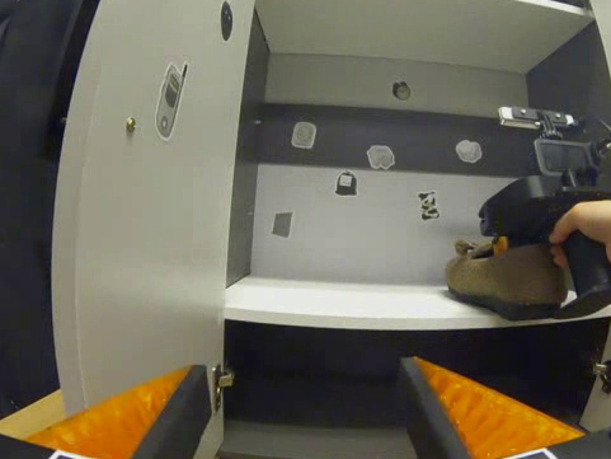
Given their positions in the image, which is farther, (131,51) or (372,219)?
(372,219)

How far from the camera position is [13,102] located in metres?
0.823

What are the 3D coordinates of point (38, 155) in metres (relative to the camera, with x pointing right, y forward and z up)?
(-0.721, 0.911, 0.201)

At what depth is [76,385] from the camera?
0.489ft

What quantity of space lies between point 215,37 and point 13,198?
895mm

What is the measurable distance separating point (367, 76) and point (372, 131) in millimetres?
118

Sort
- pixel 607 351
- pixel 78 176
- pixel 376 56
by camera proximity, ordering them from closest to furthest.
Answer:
pixel 78 176, pixel 607 351, pixel 376 56

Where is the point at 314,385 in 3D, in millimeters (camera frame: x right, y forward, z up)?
(14, 609, -286)

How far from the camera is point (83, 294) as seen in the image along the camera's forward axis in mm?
154

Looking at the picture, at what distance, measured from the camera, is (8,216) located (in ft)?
2.819

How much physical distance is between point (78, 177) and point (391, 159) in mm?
612

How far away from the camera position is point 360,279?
0.719 meters

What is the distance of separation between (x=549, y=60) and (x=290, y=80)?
1.597 ft

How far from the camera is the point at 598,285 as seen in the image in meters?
0.247

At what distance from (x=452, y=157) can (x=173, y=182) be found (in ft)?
1.879

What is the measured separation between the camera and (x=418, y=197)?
0.701m

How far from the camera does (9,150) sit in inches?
32.95

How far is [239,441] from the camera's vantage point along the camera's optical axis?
0.421 metres

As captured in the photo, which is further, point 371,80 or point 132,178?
point 371,80

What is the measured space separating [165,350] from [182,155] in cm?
15.1

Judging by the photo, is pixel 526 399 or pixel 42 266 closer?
pixel 526 399

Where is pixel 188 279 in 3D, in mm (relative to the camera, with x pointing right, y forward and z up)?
(-88, 298, -44)

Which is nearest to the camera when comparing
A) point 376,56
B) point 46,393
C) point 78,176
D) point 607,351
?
point 78,176
